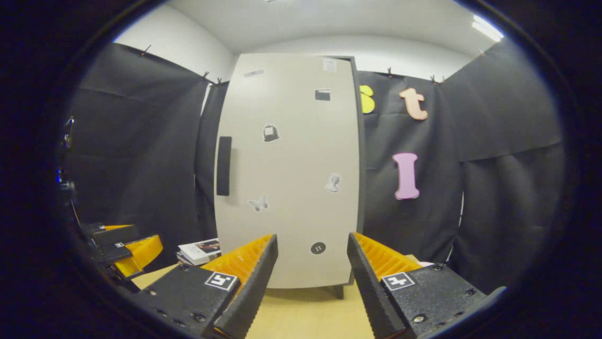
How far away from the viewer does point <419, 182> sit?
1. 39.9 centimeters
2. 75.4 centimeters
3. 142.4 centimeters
2

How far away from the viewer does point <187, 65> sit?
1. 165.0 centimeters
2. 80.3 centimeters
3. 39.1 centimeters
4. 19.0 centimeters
2

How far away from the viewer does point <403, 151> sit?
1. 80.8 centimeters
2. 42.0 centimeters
1

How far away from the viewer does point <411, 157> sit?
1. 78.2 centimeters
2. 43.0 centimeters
1

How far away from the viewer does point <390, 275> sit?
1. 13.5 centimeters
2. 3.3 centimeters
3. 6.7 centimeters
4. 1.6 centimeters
3

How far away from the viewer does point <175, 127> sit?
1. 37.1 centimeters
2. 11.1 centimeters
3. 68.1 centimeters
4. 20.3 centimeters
3

